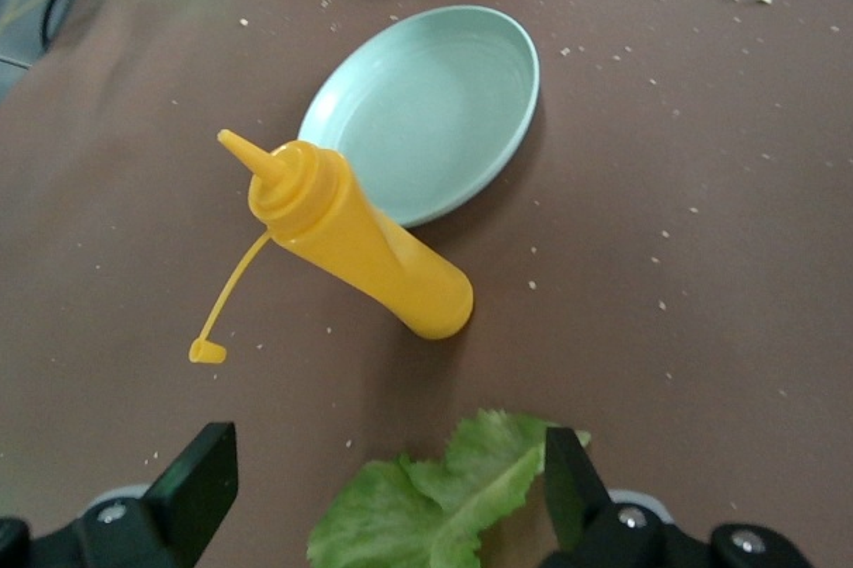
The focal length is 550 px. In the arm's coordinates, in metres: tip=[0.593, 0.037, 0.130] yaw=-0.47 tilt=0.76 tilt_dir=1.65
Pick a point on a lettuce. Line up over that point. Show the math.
Lettuce: pixel (407, 519)
Going straight down, the gripper lands at: (520, 475)
Offset right in the image ~ -0.063 m
Offset up in the image ~ -0.016 m
Image right, in the arm's axes = (cos(yaw), sin(yaw)) = (cos(-0.47), sin(-0.47)) = (0.892, -0.453)
Image up, in the arm's axes = (-sin(yaw), cos(yaw)) = (0.453, 0.892)
Move = offset right * image right + offset up * image up = -0.063 * (0.892, -0.453) + (-0.016) * (0.453, 0.892) = (-0.063, 0.014) m
Goal = tip + move = (0.593, 0.037) + (-0.063, 0.014) = (0.530, 0.051) m
Length of the move = sqrt((-0.063)**2 + 0.014**2) = 0.065 m
Lined up before the move (within 0.02 m)? 0.065 >= 0.02, so no
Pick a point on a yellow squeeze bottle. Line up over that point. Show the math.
Yellow squeeze bottle: pixel (310, 203)
Going straight down, the gripper lands at: (520, 475)
Offset right in the image ~ -0.030 m
Offset up in the image ~ 0.086 m
Image right, in the arm's axes = (cos(yaw), sin(yaw)) = (cos(-0.47), sin(-0.47)) = (0.892, -0.453)
Image up, in the arm's axes = (-sin(yaw), cos(yaw)) = (0.453, 0.892)
Move = offset right * image right + offset up * image up = -0.030 * (0.892, -0.453) + 0.086 * (0.453, 0.892) = (0.012, 0.090) m
Goal = tip + move = (0.593, 0.037) + (0.012, 0.090) = (0.605, 0.127) m
Length of the move = sqrt(0.012**2 + 0.090**2) = 0.091 m
Lined up before the move (within 0.02 m)? 0.091 >= 0.02, so no
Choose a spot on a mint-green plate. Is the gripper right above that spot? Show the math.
Mint-green plate: pixel (425, 108)
Going straight down, the gripper lands at: (520, 475)
Offset right in the image ~ -0.054 m
Offset up in the image ~ 0.265 m
Image right, in the arm's axes = (cos(yaw), sin(yaw)) = (cos(-0.47), sin(-0.47)) = (0.892, -0.453)
Image up, in the arm's axes = (-sin(yaw), cos(yaw)) = (0.453, 0.892)
Move = offset right * image right + offset up * image up = -0.054 * (0.892, -0.453) + 0.265 * (0.453, 0.892) = (0.072, 0.261) m
Goal = tip + move = (0.593, 0.037) + (0.072, 0.261) = (0.665, 0.298) m
Length of the move = sqrt(0.072**2 + 0.261**2) = 0.271 m
Lined up (within 0.02 m)? 0.271 >= 0.02, so no
